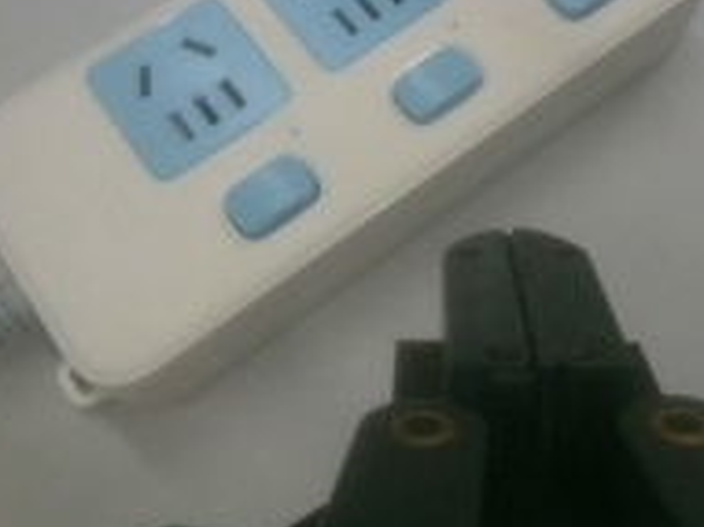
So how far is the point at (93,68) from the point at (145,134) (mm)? about 21 millimetres
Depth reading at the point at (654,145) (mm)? about 190 millimetres
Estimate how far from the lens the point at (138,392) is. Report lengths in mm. about 162 millimetres
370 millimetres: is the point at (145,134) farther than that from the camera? no
